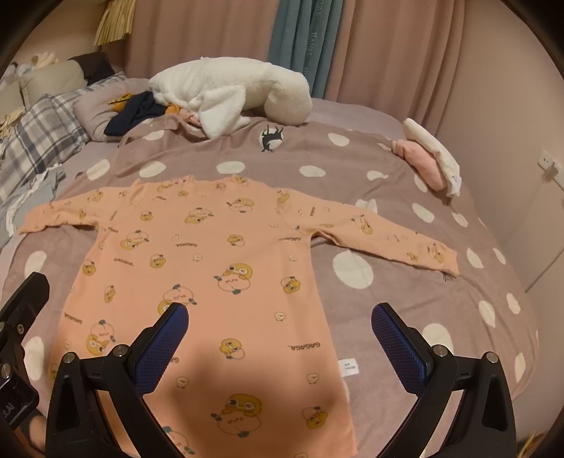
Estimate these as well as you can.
Input: Under 6.5 inches from the camera, the spot at pixel <267, 257>? Write 1 for yes and 0 for no.
Output: 0
Input: Distance from camera to the spot at pixel <159, 232>: does it exceed 20 inches? Write 1 for yes and 0 for no.
Output: 0
Input: What's the camera's distance to the spot at pixel <245, 209>?
Output: 13.6 inches
Input: If you measured straight from the spot at pixel <245, 209> to the spot at pixel <363, 268> with a ruler, what would you get?
Output: 8.1 inches
Input: How far is the spot at pixel <227, 166> from where the picture was taken?
Output: 17.7 inches
Input: Farther one, the spot at pixel <363, 268> or the spot at pixel <441, 225>?
Output: The spot at pixel <441, 225>
Input: How much distance separates the camera from the spot at pixel <105, 243>?
Output: 9.4 inches
